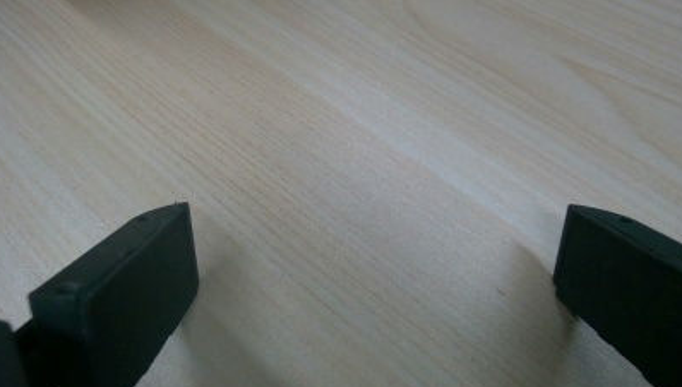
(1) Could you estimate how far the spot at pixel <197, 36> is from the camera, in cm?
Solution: Estimated at 13.8 cm.
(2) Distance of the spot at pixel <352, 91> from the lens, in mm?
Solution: Depth: 126 mm.
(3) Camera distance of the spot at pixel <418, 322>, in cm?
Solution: Maybe 9.2 cm.
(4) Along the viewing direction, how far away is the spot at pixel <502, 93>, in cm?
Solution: 12.5 cm or so.
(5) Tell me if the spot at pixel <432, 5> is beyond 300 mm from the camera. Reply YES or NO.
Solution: NO.
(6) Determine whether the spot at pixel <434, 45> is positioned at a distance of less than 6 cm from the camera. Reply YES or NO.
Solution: NO.
